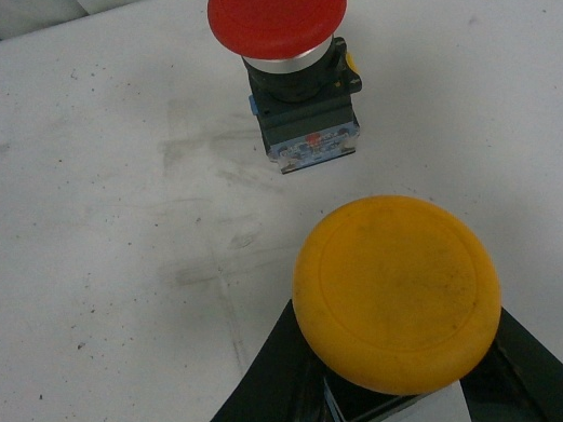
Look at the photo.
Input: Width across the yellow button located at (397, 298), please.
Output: 3.5 cm.
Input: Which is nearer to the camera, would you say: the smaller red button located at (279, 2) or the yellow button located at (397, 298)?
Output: The yellow button.
